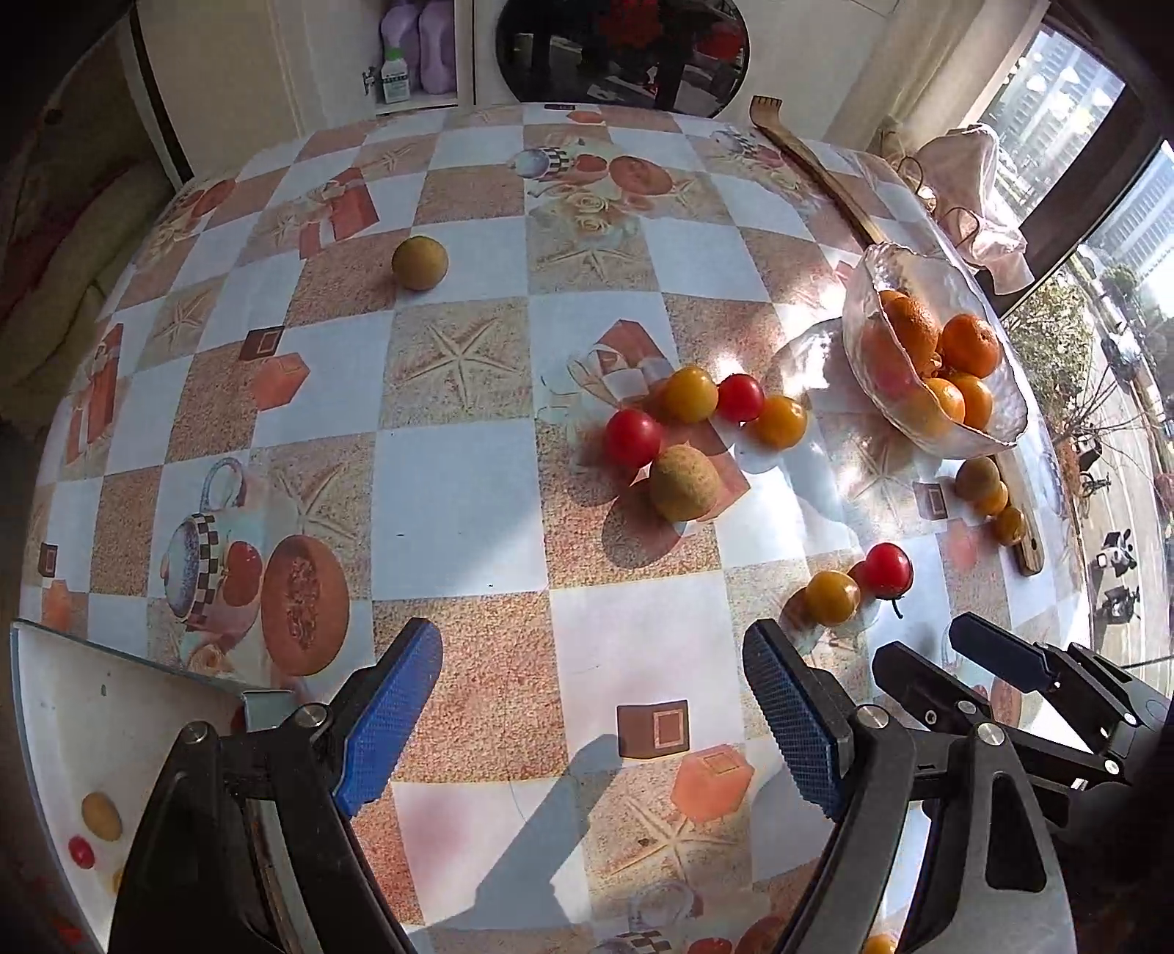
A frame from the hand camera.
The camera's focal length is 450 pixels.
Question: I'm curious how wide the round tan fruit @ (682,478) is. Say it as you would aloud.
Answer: one inch

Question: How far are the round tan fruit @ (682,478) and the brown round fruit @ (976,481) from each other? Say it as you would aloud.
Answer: seven inches

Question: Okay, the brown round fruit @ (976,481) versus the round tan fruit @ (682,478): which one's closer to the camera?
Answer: the round tan fruit

